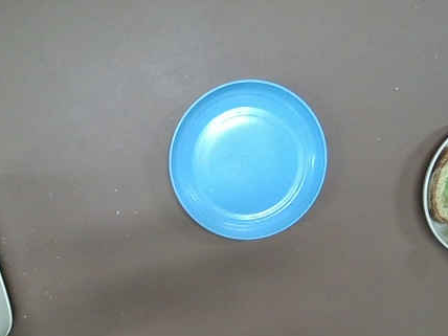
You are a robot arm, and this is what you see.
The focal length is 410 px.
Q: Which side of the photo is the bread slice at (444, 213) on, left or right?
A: right
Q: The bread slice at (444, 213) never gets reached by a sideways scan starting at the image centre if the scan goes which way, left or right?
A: left
